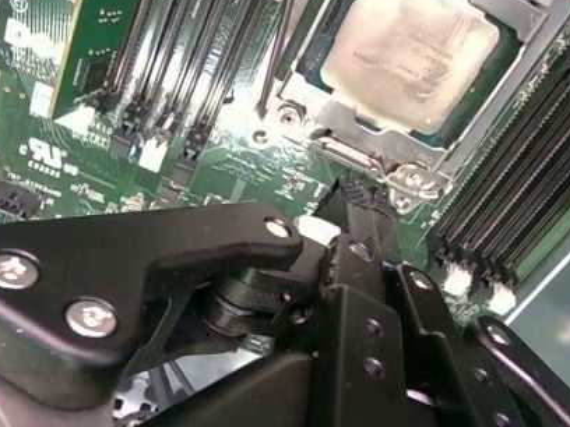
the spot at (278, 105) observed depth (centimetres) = 18
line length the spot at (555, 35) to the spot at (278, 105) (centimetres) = 9
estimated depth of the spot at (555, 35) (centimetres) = 17
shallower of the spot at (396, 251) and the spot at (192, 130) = spot at (396, 251)
